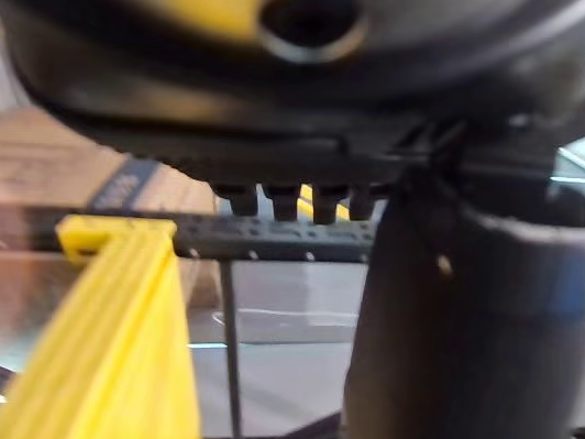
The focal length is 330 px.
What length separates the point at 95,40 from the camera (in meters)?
0.046

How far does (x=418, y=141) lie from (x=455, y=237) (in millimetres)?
17

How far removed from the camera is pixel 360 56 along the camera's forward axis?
0.152ft

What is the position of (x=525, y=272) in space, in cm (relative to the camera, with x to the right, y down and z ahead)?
(3.1, 0.7, 4.2)

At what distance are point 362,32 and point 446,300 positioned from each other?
0.132ft

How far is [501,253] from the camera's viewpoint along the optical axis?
43mm

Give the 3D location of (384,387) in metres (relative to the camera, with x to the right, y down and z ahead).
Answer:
(0.018, 0.033, 0.061)

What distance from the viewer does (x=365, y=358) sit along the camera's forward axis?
6.7 centimetres

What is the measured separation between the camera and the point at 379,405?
6.3 cm

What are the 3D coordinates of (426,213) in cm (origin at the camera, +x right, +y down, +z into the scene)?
(2.2, -0.1, 5.3)

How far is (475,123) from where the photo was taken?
51 mm

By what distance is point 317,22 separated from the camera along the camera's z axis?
45 mm

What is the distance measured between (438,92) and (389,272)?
3.1cm

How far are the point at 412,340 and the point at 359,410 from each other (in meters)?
0.028

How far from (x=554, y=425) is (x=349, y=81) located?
6.0cm

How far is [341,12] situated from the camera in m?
0.044

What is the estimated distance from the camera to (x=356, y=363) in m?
0.071
